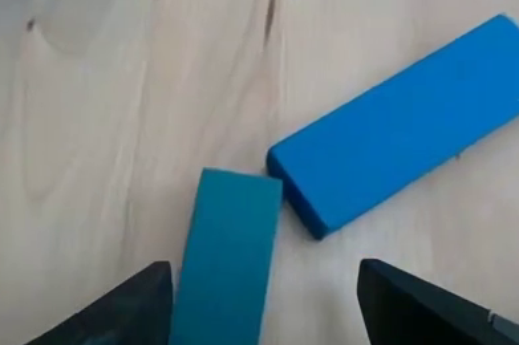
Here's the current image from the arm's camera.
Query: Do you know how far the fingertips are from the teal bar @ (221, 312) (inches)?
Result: 0.5 inches
